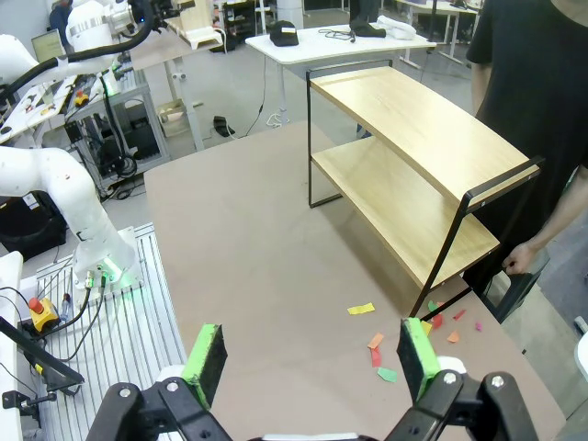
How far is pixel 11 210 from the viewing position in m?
1.526

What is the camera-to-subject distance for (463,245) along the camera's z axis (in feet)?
1.763

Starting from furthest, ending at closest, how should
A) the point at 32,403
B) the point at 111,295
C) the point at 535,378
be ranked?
the point at 111,295 > the point at 32,403 > the point at 535,378

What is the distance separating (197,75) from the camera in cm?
366.8

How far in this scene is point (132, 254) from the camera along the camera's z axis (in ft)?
3.035

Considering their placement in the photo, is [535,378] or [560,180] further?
[560,180]

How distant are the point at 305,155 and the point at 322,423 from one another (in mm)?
743

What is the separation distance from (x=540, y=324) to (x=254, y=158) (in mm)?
1711

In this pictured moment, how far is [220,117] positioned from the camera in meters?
2.677

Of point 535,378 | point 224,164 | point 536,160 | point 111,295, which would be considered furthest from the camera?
point 224,164

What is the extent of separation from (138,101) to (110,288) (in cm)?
260.8

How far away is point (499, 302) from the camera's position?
1.373 meters

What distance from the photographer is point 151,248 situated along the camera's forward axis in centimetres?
96.1

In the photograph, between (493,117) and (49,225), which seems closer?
(493,117)

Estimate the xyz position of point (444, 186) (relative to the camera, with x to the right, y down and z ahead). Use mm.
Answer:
(187, -50, 374)

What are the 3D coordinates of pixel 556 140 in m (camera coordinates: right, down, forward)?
(0.555, -0.182, 0.517)

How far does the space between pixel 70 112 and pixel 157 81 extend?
1.941 metres

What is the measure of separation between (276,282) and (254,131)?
2153 millimetres

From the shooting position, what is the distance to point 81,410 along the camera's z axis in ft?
2.025

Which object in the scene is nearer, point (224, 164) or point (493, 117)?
point (493, 117)

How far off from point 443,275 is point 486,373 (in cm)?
24.4

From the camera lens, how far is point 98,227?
0.771 metres

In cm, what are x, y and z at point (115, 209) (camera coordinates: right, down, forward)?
(-125.6, -13.0, 214.2)
